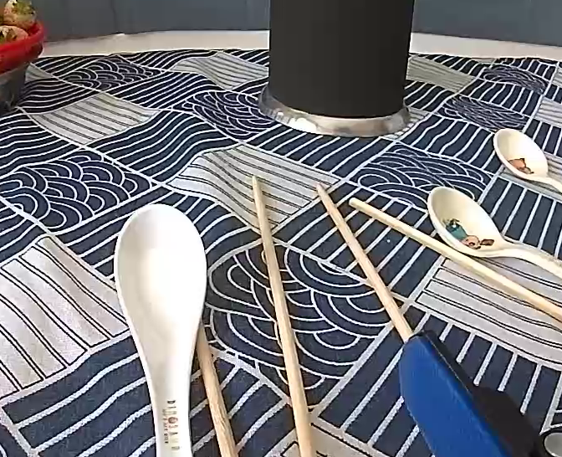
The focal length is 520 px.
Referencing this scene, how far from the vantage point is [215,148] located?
31.9 centimetres

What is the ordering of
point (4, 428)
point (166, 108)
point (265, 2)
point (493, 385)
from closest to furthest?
point (4, 428), point (493, 385), point (166, 108), point (265, 2)

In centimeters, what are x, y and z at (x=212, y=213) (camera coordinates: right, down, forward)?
(-3.4, -0.7, 25.3)

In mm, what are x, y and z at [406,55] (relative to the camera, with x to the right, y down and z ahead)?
(95, -123, 355)

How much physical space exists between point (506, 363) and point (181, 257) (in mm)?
137

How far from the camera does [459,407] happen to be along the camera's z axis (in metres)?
0.090

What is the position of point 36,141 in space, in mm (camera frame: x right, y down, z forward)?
(-166, -59, 320)

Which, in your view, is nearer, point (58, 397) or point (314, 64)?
point (58, 397)

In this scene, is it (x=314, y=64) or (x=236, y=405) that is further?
(x=314, y=64)

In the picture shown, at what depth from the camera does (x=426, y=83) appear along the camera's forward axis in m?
0.465

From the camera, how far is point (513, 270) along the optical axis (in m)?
0.238

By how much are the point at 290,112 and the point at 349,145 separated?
51 mm

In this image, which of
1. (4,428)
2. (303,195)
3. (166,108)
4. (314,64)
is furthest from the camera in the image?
(166,108)

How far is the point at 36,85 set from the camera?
0.403m

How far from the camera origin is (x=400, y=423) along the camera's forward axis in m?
0.165

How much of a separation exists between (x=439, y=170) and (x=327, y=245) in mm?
119

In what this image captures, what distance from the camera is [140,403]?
0.529 feet

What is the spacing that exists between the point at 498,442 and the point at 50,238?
21.5cm

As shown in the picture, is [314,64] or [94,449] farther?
[314,64]

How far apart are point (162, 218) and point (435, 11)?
0.541 meters

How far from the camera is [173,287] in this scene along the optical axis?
19.1 centimetres

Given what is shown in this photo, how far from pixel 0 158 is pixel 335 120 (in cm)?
22.7

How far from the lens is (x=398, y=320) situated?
0.203 m
